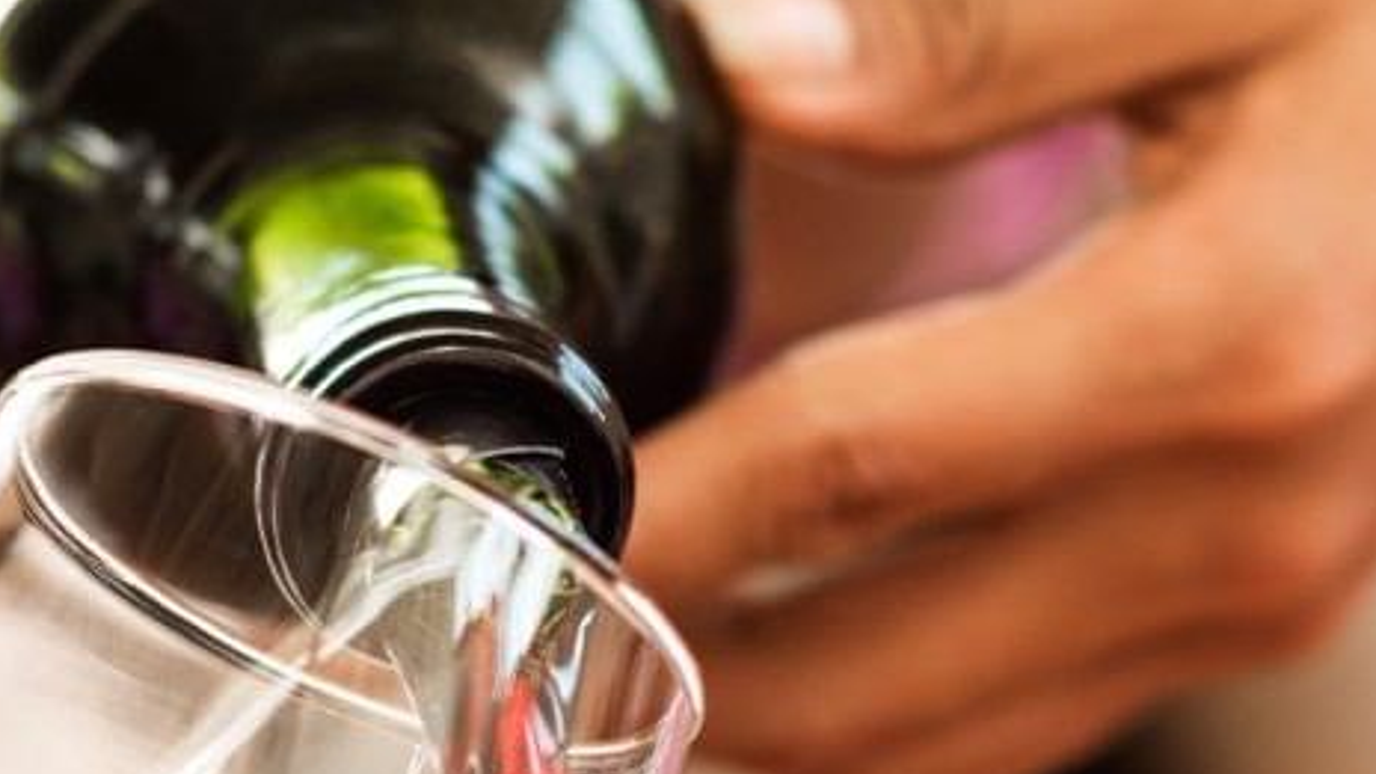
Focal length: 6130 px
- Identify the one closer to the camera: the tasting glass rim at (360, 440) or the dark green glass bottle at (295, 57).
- the tasting glass rim
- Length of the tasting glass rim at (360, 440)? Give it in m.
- roughly 0.051 m
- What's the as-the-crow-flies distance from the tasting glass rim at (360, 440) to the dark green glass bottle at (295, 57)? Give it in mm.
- roughly 132 mm
